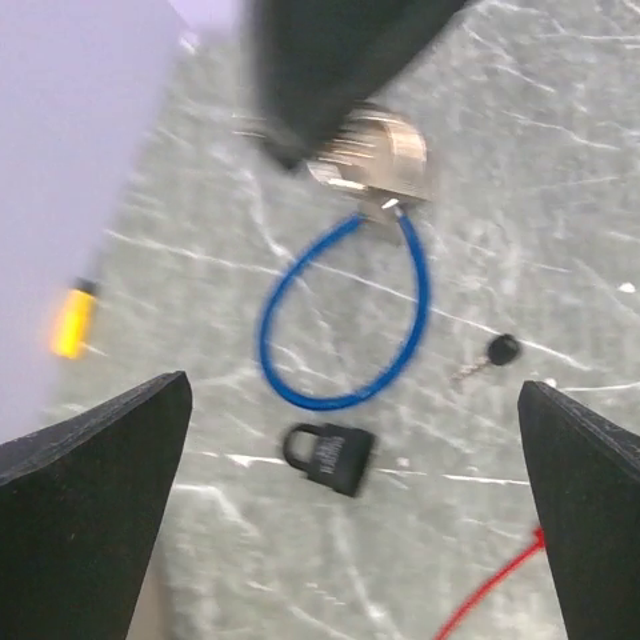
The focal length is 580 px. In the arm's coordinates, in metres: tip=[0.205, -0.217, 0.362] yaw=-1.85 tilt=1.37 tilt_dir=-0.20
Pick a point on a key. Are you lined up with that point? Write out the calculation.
Key: at (502, 352)
Where the gripper would land, going straight down: (530, 540)
Gap right in the picture ≈ -0.009 m
Gap up in the picture ≈ 0.155 m
Picture right, in the arm's axes = (cos(yaw), sin(yaw)) = (cos(-1.85), sin(-1.85)) = (-0.276, -0.961)
Picture up, in the arm's axes = (-sin(yaw), cos(yaw)) = (0.961, -0.276)
Move = gap right * picture right + gap up * picture up = -0.009 * (-0.276, -0.961) + 0.155 * (0.961, -0.276) = (0.151, -0.034) m
Goal = tip + move = (0.205, -0.217) + (0.151, -0.034) = (0.356, -0.251) m
Length of the move = sqrt(0.151^2 + (-0.034)^2) = 0.155 m
Lined up (within 0.02 m)? 0.155 >= 0.02, so no
